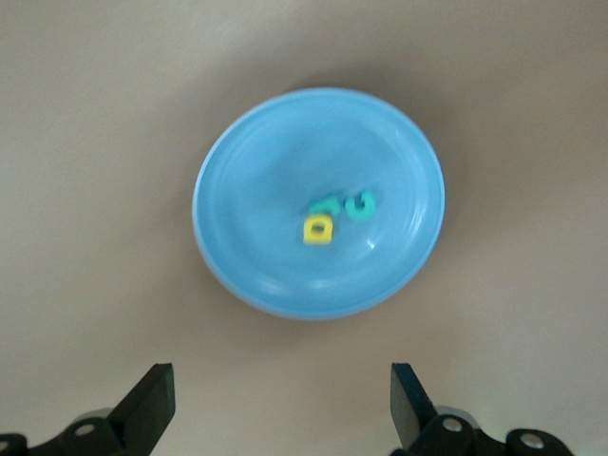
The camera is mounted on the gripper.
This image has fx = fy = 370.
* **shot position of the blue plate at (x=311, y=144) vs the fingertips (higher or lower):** Higher
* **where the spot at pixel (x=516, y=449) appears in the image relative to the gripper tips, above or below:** Below
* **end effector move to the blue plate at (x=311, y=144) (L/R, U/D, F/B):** Right: 1.3 cm, up: 11.8 cm, forward: 12.9 cm
